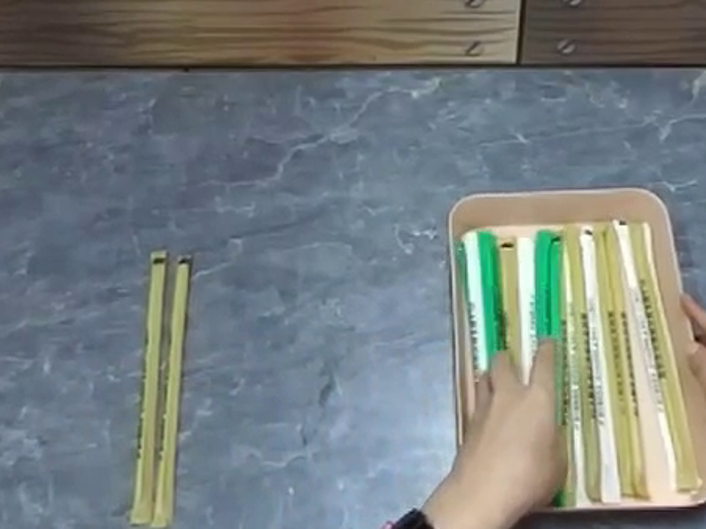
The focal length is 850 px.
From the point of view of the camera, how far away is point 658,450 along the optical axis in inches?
25.23

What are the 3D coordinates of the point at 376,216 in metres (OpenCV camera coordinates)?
(0.023, -0.044, 0.776)

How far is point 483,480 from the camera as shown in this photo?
1.722 feet

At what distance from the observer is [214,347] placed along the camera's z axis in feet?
2.403

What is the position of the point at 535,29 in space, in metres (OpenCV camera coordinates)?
(0.183, -0.234, 0.824)

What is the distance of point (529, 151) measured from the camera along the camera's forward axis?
31.30 inches

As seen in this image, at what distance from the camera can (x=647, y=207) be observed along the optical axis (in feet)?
2.336

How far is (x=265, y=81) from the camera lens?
0.868 metres

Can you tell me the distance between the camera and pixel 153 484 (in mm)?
675

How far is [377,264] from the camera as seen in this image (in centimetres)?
75.2

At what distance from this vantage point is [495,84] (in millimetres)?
837

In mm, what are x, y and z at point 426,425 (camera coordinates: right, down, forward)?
(61, 128, 684)
